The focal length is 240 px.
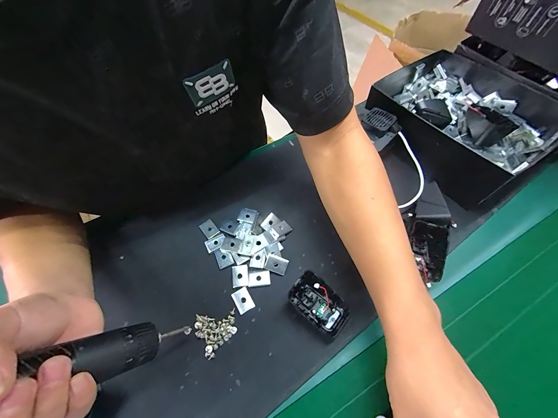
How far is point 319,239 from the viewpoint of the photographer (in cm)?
33.9

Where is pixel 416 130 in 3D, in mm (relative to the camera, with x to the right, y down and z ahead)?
(203, -115, 354)

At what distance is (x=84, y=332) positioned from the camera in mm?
196

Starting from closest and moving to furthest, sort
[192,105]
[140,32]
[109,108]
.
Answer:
[140,32] < [109,108] < [192,105]

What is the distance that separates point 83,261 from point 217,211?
6.49 inches

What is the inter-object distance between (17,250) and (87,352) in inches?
6.19

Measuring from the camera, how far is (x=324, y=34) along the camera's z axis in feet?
0.667

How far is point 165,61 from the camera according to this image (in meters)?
0.183

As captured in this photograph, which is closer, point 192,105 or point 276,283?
point 192,105

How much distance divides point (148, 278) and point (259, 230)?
0.163 m

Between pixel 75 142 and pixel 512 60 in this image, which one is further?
pixel 512 60

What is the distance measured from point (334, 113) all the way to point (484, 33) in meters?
0.343

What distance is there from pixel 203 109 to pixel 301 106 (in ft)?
0.315

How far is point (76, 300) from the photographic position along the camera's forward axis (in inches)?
8.11

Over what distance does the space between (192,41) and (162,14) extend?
2.4 cm

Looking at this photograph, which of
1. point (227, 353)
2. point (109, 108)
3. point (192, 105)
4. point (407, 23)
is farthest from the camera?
point (407, 23)

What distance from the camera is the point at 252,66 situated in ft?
0.724

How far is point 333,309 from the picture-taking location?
28.1 centimetres

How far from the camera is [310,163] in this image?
0.295 m

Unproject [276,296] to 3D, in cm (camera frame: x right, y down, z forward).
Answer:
(-0.3, 11.0, 30.2)

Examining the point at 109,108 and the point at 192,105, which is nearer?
the point at 109,108

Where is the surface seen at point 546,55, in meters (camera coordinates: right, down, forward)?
(0.365, -0.210, 0.327)

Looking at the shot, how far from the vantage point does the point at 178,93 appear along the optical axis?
0.209 metres
